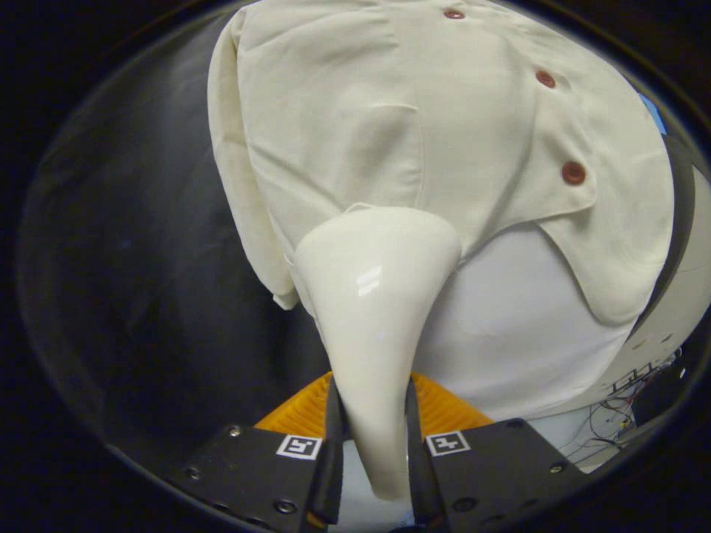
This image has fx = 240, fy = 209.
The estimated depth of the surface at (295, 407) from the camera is 3.6 in.
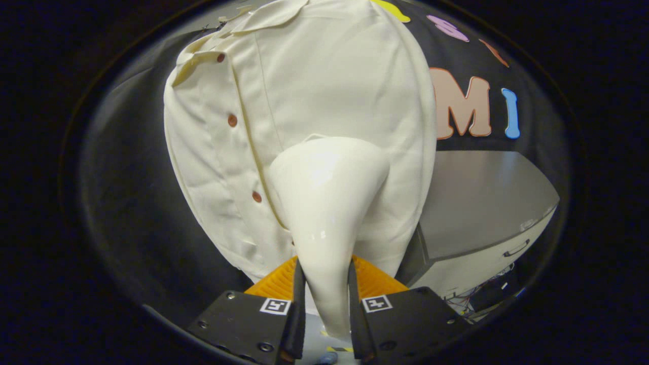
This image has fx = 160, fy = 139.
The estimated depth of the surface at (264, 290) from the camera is 3.0 in.
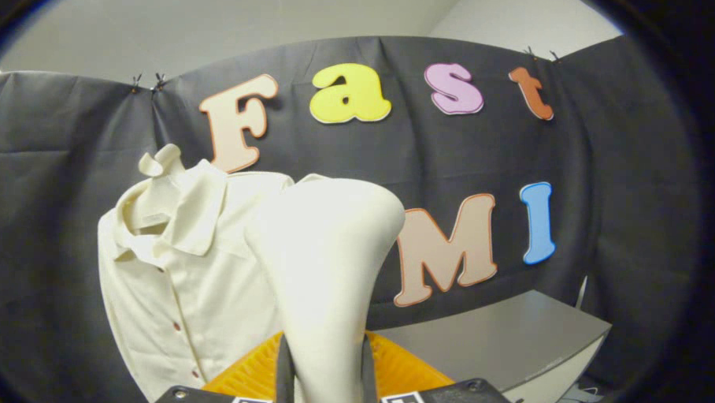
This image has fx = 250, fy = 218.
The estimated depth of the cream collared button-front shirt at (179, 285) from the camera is 10.5 in.
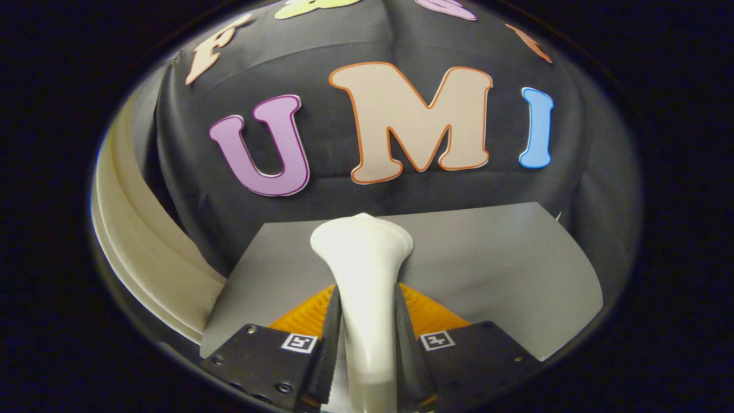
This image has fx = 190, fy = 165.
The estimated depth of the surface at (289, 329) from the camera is 2.9 in.
